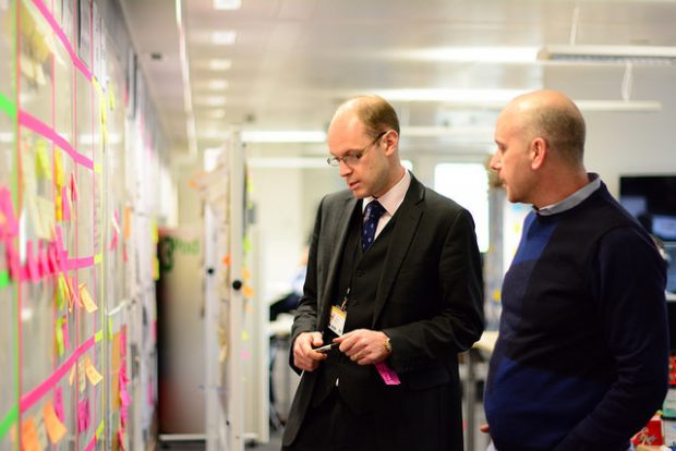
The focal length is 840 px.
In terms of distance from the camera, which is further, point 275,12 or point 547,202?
point 275,12

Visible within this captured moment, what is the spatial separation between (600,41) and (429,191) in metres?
4.81

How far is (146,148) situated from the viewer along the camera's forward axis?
20.7ft

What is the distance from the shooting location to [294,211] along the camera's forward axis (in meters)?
13.7

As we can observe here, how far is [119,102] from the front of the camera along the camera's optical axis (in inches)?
154

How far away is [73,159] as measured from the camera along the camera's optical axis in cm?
226

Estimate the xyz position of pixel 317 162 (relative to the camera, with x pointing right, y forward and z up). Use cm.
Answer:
(-29, 1191, 89)

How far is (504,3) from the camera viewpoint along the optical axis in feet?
17.4

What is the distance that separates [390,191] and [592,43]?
16.0 ft

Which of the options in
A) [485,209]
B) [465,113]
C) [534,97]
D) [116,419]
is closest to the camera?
[534,97]

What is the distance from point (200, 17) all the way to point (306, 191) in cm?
825

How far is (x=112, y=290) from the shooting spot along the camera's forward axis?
3.32 metres

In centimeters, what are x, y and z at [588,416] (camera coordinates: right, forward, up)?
(49, 165, -38)

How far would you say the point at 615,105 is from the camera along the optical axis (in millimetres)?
6266

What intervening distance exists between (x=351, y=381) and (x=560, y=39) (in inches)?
196

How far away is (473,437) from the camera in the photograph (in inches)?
186

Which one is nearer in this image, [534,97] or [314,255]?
[534,97]

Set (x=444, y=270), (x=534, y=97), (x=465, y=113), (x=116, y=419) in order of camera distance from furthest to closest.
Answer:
(x=465, y=113), (x=116, y=419), (x=444, y=270), (x=534, y=97)

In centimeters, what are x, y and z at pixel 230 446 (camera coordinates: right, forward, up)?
(-48, 377, -99)

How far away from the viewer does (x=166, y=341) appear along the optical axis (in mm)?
6059

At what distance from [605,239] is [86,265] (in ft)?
5.12

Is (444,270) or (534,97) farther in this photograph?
(444,270)

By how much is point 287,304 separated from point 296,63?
2.10m
